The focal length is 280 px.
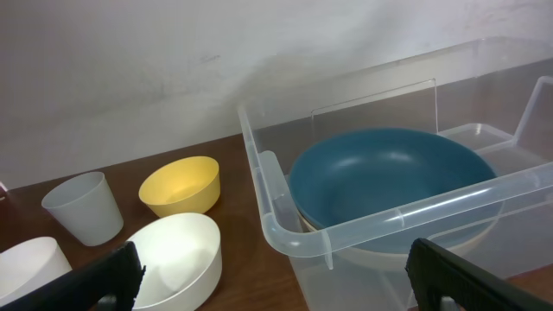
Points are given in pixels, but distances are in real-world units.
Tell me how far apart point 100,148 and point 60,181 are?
0.401 feet

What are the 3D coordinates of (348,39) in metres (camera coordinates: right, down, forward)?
(0.145, -0.239, 0.571)

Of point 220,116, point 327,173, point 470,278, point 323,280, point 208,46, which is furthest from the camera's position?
point 220,116

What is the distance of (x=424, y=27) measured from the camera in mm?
578

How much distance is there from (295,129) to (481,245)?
0.848 ft

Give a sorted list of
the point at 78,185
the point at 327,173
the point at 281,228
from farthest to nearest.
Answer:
the point at 78,185 > the point at 327,173 > the point at 281,228

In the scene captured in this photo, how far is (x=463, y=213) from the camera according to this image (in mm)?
180

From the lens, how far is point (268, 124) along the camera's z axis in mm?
397

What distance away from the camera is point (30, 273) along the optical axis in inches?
11.26

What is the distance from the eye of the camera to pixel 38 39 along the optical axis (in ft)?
1.694

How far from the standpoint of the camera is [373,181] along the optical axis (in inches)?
13.93

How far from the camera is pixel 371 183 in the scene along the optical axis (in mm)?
352

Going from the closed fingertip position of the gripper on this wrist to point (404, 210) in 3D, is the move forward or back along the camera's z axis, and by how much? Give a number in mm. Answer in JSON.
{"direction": "forward", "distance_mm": 67}

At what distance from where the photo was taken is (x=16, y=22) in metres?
0.502

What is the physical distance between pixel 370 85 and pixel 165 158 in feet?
1.458

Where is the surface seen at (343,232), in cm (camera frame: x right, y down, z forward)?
(3.7, 4.3, 15.9)

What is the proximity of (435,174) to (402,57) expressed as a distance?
1.205ft

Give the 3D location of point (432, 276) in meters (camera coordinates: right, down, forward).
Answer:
(0.046, 0.036, 0.082)

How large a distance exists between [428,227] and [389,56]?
1.679ft

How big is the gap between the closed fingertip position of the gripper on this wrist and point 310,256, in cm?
6.9

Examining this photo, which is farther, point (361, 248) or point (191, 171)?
point (191, 171)

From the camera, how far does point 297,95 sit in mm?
383

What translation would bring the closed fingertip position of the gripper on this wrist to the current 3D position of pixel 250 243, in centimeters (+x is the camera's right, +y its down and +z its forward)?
(-3.3, 7.1, 24.4)

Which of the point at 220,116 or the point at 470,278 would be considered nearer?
the point at 470,278

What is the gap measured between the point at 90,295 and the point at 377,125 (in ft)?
1.357

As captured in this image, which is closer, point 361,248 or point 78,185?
point 361,248

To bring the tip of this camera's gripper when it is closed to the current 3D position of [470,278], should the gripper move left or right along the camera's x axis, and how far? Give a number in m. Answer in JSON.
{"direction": "right", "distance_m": 0.048}
